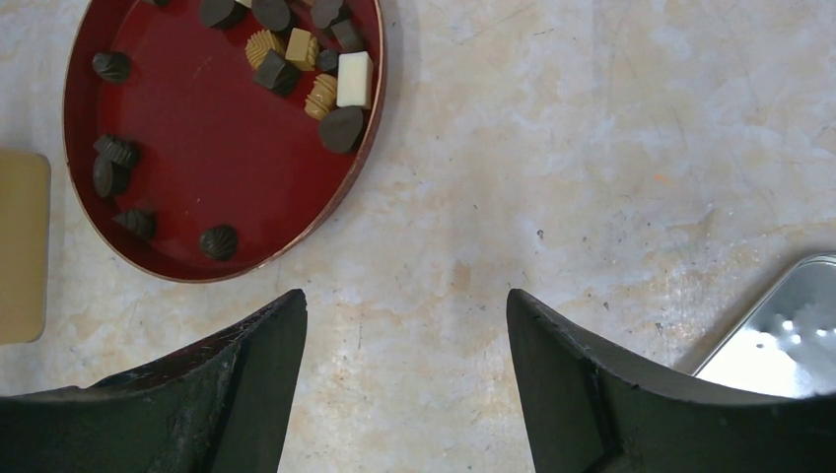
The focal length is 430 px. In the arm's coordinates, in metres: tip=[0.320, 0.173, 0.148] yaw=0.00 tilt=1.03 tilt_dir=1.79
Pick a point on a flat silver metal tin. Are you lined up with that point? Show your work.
Flat silver metal tin: at (790, 336)
Spot straight below the gripper: (479, 295)
Gap right in the image ≈ 0.163 m
Gap up in the image ≈ -0.021 m
Image right, in the arm's axes = (cos(yaw), sin(yaw)) = (cos(0.00), sin(0.00)) = (1.000, 0.000)
Image up, in the arm's axes = (-sin(yaw), cos(yaw)) = (0.000, 1.000)
Move = gap right × image right + gap up × image up = 0.163 × (1.000, 0.000) + (-0.021) × (0.000, 1.000) = (0.163, -0.021) m
Target = tip + move = (0.320, 0.173) + (0.163, -0.021) = (0.483, 0.152) m
Length of the move = √(0.163² + (-0.021)²) = 0.164 m
Lined up (within 0.02 m)? 0.164 ≥ 0.02, so no
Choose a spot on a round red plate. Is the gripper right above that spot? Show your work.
Round red plate: at (217, 177)
Spot straight below the gripper: (479, 295)
Gap right in the image ≈ -0.207 m
Gap up in the image ≈ 0.091 m
Image right, in the arm's axes = (cos(yaw), sin(yaw)) = (cos(0.00), sin(0.00)) = (1.000, 0.000)
Image up, in the arm's axes = (-sin(yaw), cos(yaw)) = (0.000, 1.000)
Move = gap right × image right + gap up × image up = -0.207 × (1.000, 0.000) + 0.091 × (0.000, 1.000) = (-0.207, 0.091) m
Target = tip + move = (0.320, 0.173) + (-0.207, 0.091) = (0.113, 0.264) m
Length of the move = √((-0.207)² + 0.091²) = 0.226 m
Lined up (within 0.02 m)? 0.226 ≥ 0.02, so no
